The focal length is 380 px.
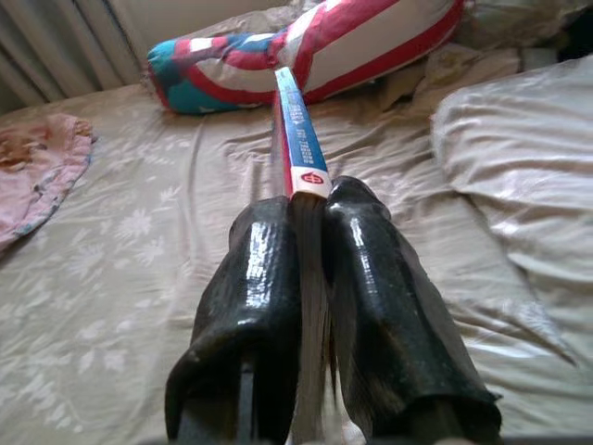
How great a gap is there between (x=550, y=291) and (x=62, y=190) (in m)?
1.002

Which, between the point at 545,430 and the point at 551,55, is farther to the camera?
the point at 551,55

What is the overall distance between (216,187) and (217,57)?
431 millimetres

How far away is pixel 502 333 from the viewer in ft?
1.380

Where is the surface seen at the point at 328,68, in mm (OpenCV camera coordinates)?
(88, -362, 883)

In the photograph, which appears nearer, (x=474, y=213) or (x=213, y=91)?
(x=474, y=213)

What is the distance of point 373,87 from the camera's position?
961mm

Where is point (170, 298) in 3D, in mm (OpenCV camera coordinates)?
(-191, 125, 577)

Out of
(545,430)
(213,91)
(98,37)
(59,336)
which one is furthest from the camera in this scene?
(98,37)

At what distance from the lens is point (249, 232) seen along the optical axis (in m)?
0.070

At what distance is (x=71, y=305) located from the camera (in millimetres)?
617

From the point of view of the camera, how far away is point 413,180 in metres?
0.679

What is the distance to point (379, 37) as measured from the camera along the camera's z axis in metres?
0.788

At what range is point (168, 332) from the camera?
1.725 ft

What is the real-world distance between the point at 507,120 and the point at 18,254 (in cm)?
95.2

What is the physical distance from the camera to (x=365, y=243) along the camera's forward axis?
0.221 feet

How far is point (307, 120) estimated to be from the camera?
0.120 metres

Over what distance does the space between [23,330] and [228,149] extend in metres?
0.543

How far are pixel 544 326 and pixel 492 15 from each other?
0.719m

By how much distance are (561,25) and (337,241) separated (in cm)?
103.6

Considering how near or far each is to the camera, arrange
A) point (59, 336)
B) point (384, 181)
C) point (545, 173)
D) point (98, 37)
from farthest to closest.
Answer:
point (98, 37) > point (384, 181) > point (59, 336) > point (545, 173)

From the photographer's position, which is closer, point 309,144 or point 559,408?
point 309,144

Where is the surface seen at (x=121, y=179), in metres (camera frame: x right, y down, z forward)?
(-0.422, -0.099, 0.916)
